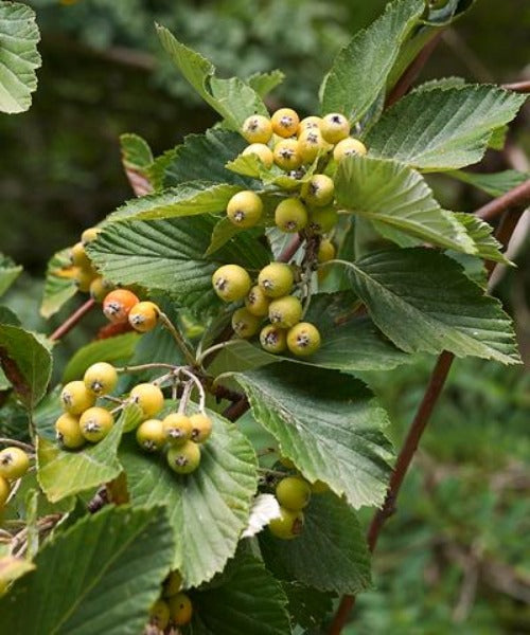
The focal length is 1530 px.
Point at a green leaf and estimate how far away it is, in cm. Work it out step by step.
Location: (171, 256)
Edges: (88, 250), (266, 262)
Apparent span = √((266 - 88)² + (262 - 250)²) = 178 px
True span ≈ 5.7 cm
Distance = focal length · true span / apparent span = 1530 · 5.7 / 178 = 49.0 cm
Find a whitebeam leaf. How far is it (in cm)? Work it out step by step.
Location: (433, 305)
Edges: (343, 262), (519, 360)
Apparent span = √((519 - 343)² + (360 - 262)²) = 201 px
True span ≈ 6.2 cm
Distance = focal length · true span / apparent span = 1530 · 6.2 / 201 = 47.2 cm
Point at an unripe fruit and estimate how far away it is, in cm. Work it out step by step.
Location: (231, 283)
Edges: (212, 277), (249, 287)
Apparent span = √((249 - 212)² + (287 - 277)²) = 38 px
True span ≈ 1.2 cm
Distance = focal length · true span / apparent span = 1530 · 1.2 / 38 = 48.3 cm
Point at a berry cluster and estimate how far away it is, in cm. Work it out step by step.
Location: (267, 306)
Edges: (223, 266), (314, 351)
Apparent span = √((314 - 223)² + (351 - 266)²) = 125 px
True span ≈ 3.9 cm
Distance = focal length · true span / apparent span = 1530 · 3.9 / 125 = 47.7 cm
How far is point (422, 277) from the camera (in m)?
0.478
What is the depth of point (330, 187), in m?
0.462
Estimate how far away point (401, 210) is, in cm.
44.8
